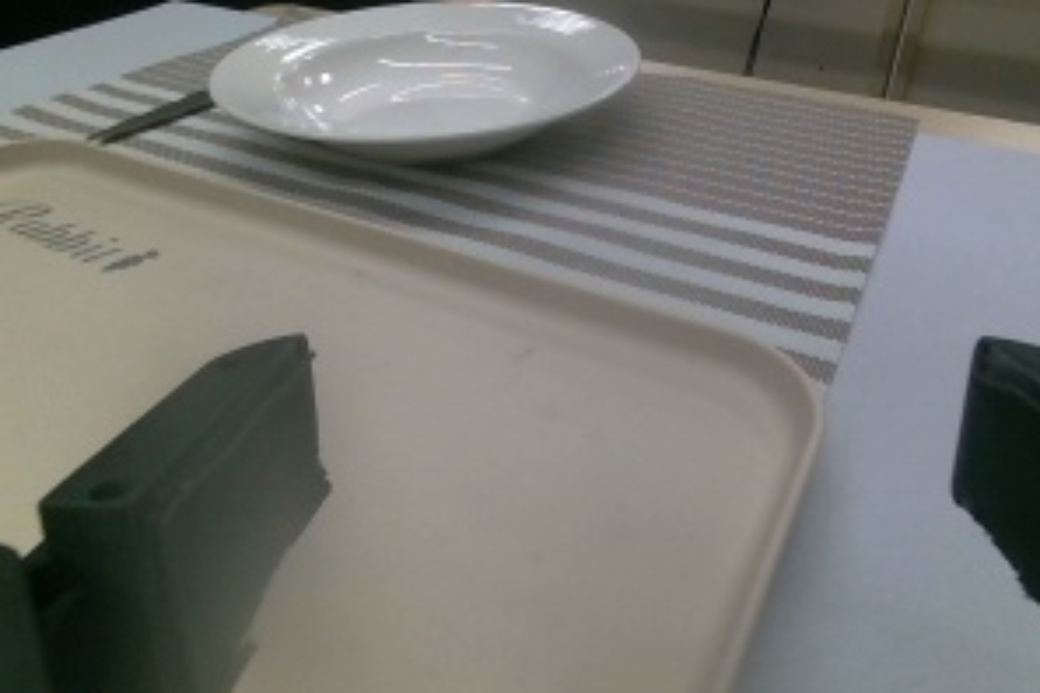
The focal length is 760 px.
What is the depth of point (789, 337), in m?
0.25
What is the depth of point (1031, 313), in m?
0.26
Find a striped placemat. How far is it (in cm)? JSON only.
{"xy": [698, 201], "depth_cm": 32.5}
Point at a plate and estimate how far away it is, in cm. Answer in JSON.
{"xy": [425, 82], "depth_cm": 42.9}
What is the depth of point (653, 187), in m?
0.34
